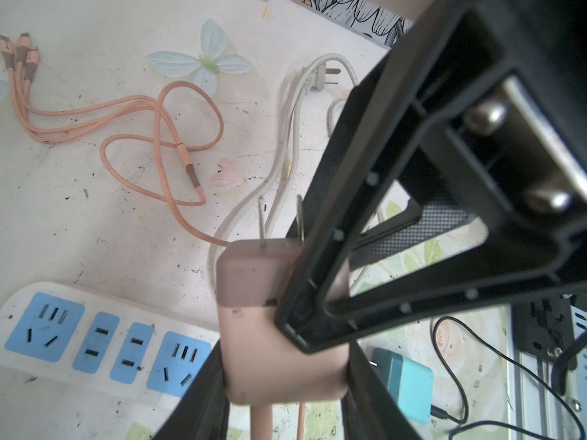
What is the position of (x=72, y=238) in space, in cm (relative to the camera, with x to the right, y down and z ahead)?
(-18.8, 1.5, 20.4)

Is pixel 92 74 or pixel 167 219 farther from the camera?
pixel 92 74

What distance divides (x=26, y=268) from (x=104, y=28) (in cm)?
25.2

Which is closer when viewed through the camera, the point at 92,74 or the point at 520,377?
the point at 92,74

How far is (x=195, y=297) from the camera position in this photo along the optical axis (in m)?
0.21

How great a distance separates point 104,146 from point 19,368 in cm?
17.0

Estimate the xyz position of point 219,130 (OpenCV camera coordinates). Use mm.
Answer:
(-81, -92, 266)

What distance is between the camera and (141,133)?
24.4cm

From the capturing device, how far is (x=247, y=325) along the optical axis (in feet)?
0.24

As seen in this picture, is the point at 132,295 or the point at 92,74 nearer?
the point at 132,295

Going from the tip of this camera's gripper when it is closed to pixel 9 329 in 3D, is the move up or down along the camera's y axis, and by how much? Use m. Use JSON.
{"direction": "down", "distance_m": 0.019}

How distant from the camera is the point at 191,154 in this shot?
0.25 m

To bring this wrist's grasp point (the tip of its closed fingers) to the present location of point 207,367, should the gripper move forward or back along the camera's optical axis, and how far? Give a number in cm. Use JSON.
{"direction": "back", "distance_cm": 1.8}

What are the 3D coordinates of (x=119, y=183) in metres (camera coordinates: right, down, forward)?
(-0.163, -0.032, 0.226)

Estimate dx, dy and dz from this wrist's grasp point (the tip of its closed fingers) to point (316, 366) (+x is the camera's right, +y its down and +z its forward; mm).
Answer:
(11, -6, -19)

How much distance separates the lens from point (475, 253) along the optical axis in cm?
6.5

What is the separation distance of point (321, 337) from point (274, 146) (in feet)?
0.78

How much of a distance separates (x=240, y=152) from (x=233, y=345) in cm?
22.0

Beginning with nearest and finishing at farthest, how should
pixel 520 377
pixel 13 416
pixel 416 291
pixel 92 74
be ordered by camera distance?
pixel 416 291
pixel 13 416
pixel 92 74
pixel 520 377

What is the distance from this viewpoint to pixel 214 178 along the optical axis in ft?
0.82

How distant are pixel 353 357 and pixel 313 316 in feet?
0.09

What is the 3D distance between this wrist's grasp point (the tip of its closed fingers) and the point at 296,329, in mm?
32

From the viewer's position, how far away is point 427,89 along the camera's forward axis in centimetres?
4.6

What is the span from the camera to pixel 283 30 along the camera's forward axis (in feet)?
1.09

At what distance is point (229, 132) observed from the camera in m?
0.27

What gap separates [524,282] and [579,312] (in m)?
0.39

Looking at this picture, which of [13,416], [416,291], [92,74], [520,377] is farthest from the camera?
[520,377]
